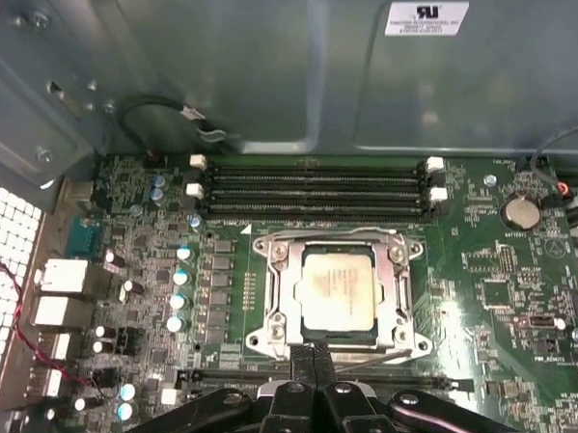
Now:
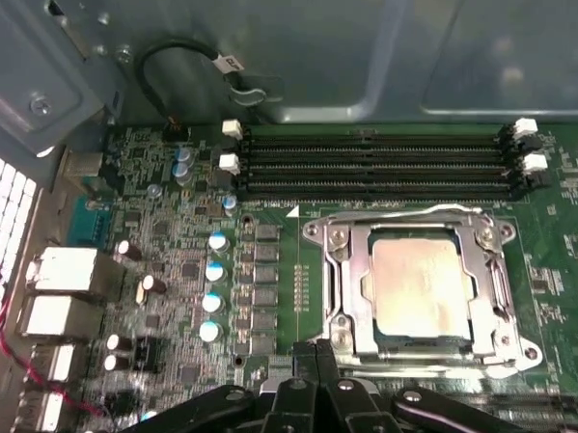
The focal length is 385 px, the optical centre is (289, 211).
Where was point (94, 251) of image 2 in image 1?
[85, 262]
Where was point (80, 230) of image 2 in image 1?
[76, 242]
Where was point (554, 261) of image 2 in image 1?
[451, 273]
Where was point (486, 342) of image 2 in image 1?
[388, 336]
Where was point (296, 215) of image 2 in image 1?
[249, 232]
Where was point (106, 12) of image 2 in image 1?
[94, 80]
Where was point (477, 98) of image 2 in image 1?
[397, 139]
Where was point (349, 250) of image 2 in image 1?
[287, 261]
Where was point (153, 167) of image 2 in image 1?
[136, 190]
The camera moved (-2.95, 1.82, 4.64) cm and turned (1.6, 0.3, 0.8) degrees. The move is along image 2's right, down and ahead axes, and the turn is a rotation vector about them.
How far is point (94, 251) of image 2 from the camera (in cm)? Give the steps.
Same point in image 1: (85, 262)
Lens distortion: small
With the camera's turn undone = (85, 262) rotated by (-1.6, -0.3, -0.8) degrees = (82, 276)
Disparity in y = 276 - 251 = 25 px
Pixels from centre = 276 - 211 = 65 px
Depth = (focal length × move down - pixels from centre × move ahead) / disparity = (385 × 1.82 - 65 × 4.64) / 25 = (700.7 - 301.6) / 25 = 399.1 / 25 = 16.0 cm
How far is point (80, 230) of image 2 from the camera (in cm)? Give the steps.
Same point in image 1: (76, 242)
Lens distortion: small
With the camera's turn undone = (76, 242) rotated by (-1.6, -0.3, -0.8) degrees = (73, 256)
Disparity in y = 256 - 230 = 26 px
Pixels from centre = 256 - 211 = 45 px
Depth = (focal length × move down - pixels from centre × move ahead) / disparity = (385 × 1.82 - 45 × 4.64) / 26 = (700.7 - 208.8) / 26 = 491.9 / 26 = 18.9 cm
